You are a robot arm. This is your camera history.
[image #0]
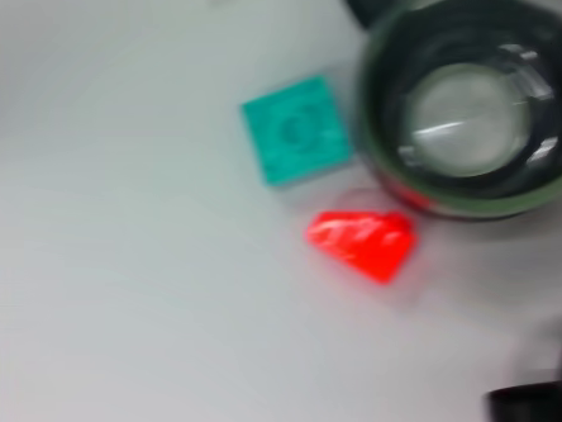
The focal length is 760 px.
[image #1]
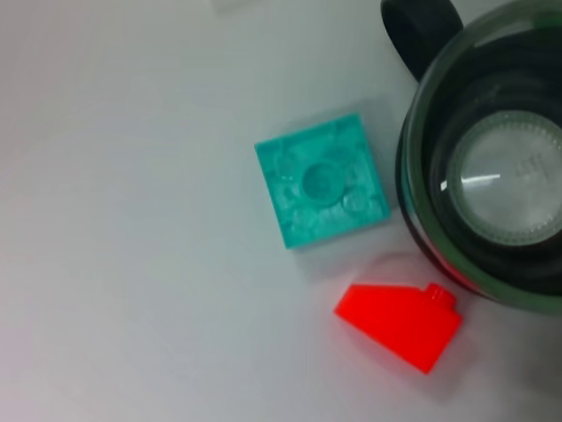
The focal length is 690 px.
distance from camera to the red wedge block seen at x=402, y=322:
20 cm
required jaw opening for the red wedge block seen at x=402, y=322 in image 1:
2 cm
